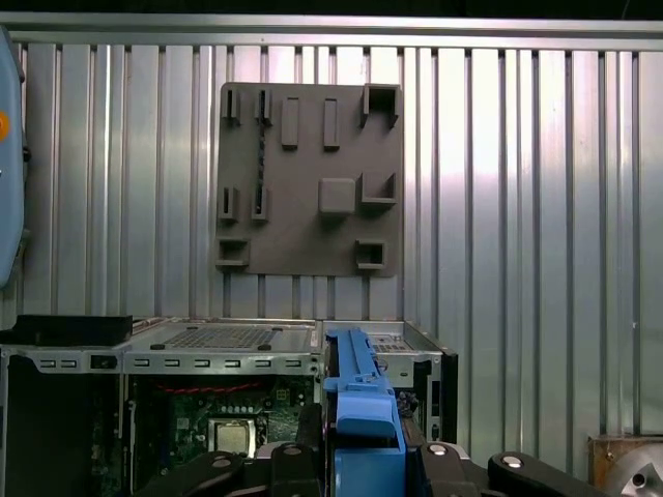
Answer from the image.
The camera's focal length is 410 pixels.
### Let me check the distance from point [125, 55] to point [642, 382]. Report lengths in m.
approximately 0.714 m

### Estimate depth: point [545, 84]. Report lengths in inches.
approximately 18.8 in

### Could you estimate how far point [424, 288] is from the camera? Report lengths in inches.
approximately 18.6 in

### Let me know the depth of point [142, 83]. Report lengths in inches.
approximately 18.5 in

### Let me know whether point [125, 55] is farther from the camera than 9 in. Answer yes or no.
yes

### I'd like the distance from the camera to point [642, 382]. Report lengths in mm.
approximately 473 mm

